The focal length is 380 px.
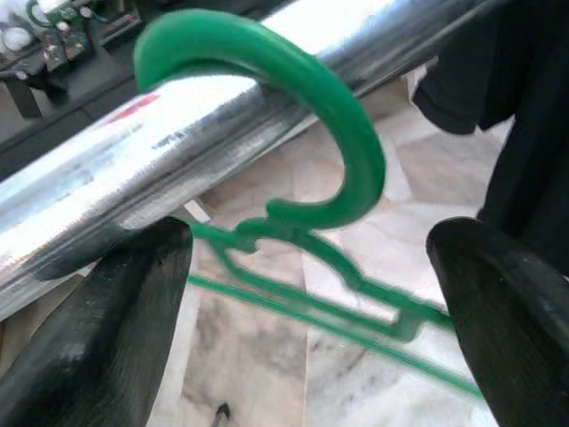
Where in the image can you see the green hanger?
(362, 163)

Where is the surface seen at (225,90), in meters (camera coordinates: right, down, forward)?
(-0.010, -0.021, 0.064)

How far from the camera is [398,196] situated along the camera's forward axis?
959mm

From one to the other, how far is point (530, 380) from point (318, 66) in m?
0.062

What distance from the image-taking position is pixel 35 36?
0.890 metres

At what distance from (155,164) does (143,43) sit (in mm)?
25

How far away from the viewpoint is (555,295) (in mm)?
61

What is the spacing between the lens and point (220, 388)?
2.841 ft

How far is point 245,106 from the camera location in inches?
2.56

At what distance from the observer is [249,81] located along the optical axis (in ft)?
0.208

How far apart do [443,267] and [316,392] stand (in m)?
0.799

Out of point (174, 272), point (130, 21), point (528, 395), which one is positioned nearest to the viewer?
point (528, 395)

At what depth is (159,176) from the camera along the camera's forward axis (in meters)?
0.066

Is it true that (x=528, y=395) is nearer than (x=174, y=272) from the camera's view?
Yes

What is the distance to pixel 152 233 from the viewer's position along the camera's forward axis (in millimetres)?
78

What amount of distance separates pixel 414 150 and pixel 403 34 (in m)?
1.002

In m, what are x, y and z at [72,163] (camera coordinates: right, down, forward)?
(-0.037, -0.009, 0.066)
